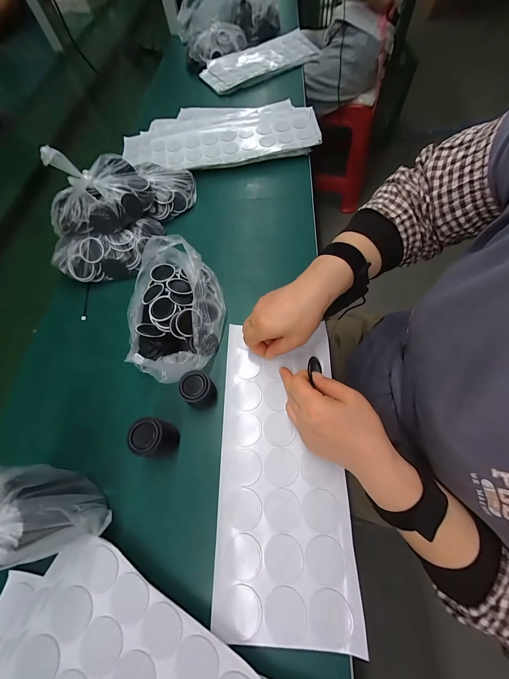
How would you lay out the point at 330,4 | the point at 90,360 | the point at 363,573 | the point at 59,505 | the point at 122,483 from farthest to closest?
the point at 330,4, the point at 363,573, the point at 90,360, the point at 122,483, the point at 59,505

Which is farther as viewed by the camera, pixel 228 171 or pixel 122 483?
pixel 228 171

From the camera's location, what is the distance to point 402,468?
0.755 feet

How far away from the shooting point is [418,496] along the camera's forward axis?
0.222 meters

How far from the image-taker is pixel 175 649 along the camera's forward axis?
0.228m

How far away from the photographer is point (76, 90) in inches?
40.00

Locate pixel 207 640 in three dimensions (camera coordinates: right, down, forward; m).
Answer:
(-0.042, 0.271, 0.226)

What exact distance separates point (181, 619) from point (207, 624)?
0.079 feet

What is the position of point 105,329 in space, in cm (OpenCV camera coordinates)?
(-24.2, -1.6, 40.9)

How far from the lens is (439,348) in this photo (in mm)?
241

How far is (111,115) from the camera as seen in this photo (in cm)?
103.1

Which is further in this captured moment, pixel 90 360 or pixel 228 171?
pixel 228 171

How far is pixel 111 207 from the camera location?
384mm

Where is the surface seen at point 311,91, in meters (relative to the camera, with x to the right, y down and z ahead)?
(0.227, -0.989, 1.003)

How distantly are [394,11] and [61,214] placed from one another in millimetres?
1309

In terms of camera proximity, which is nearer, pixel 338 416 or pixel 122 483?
pixel 338 416

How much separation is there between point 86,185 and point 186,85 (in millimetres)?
865

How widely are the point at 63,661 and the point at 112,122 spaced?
59.75 inches

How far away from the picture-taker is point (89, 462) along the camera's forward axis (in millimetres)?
322

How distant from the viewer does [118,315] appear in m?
0.416

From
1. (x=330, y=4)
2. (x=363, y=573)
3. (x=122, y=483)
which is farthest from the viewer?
(x=330, y=4)

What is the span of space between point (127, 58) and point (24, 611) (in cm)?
137.1

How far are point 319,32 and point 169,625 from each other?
5.837ft
